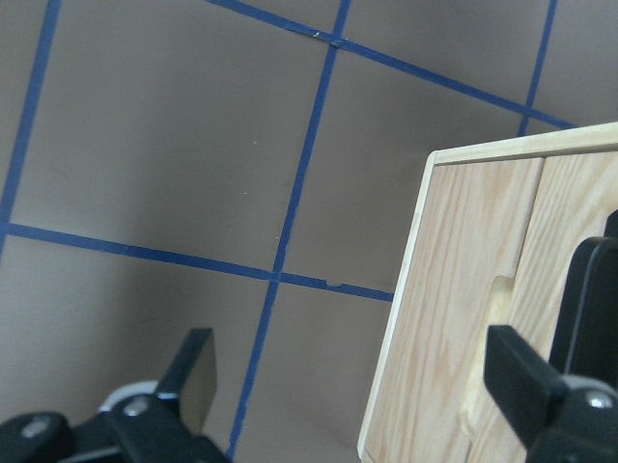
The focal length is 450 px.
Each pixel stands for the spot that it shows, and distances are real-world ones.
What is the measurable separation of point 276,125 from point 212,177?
0.250 feet

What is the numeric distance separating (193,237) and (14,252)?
145 millimetres

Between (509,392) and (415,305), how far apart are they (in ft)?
1.025

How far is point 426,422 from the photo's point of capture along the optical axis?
1.259 ft

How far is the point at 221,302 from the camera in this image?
0.424 meters

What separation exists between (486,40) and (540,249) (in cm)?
27.6

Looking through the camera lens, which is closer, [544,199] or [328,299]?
[544,199]

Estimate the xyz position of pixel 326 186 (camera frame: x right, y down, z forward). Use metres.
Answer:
(0.010, -0.042, 0.441)

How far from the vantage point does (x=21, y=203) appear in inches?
14.64

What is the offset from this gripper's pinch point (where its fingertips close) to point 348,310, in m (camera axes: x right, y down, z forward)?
(0.020, 0.043, 0.302)

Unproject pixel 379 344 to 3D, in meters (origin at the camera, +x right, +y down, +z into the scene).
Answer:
(0.065, 0.121, 0.475)

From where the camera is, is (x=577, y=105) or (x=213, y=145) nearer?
(x=213, y=145)

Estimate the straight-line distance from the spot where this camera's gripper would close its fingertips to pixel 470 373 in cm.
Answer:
22.7

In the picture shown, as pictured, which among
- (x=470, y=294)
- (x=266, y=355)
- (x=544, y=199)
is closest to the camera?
(x=544, y=199)

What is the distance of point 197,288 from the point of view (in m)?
0.417

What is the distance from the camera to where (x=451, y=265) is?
39.2cm

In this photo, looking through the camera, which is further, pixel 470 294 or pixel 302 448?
pixel 302 448

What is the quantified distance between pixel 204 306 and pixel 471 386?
0.789ft

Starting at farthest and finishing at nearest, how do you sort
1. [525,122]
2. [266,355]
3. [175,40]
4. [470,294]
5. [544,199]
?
[525,122] > [266,355] > [175,40] > [470,294] > [544,199]

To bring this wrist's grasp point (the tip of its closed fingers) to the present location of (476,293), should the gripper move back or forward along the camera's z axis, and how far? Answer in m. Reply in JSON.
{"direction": "forward", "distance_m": 0.196}

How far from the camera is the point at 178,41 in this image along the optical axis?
0.393 metres

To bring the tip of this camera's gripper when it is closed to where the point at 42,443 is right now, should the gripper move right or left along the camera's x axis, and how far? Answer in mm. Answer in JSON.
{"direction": "left", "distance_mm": 65}

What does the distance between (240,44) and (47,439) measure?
38.1cm

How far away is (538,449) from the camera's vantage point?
7.8 centimetres

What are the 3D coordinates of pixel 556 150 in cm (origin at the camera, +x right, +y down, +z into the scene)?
(16.4, -5.4, 30.8)

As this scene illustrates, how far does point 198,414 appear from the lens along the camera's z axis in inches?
4.99

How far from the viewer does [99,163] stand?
0.385 metres
